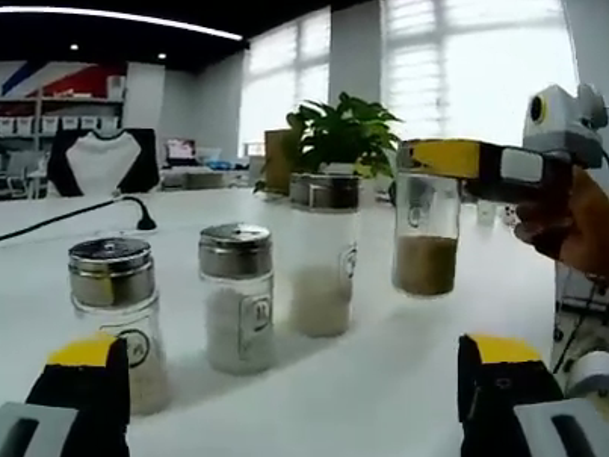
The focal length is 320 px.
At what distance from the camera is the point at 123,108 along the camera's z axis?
159.96 inches

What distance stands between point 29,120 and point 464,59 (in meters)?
5.268

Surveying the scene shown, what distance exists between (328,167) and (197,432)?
889 mm

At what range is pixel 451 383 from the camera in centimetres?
17.1

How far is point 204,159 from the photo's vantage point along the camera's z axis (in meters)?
3.402

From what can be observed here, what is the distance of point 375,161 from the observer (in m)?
0.987

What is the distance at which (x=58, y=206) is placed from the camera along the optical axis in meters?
0.689

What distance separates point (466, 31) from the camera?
6.234 ft

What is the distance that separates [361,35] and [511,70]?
1472 millimetres

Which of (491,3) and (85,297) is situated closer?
(85,297)

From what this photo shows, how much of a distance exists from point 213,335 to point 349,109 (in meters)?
0.946

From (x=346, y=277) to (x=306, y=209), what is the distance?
0.192 feet

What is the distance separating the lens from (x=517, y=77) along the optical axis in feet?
5.625

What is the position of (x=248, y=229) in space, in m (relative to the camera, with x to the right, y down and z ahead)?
(-0.034, 0.001, 0.193)

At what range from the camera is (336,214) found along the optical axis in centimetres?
21.7

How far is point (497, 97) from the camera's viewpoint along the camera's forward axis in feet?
6.100

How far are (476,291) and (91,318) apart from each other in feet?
1.164

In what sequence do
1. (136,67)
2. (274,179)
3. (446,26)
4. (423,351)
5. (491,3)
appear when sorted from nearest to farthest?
(423,351), (274,179), (491,3), (446,26), (136,67)

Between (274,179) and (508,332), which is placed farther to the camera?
(274,179)

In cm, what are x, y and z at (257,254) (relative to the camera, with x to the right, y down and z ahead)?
(-2.6, 1.5, 17.6)

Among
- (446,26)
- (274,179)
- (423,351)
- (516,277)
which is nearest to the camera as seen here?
(423,351)

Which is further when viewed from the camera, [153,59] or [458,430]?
[153,59]

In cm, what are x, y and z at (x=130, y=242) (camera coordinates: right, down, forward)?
(-8.7, 0.9, 14.2)
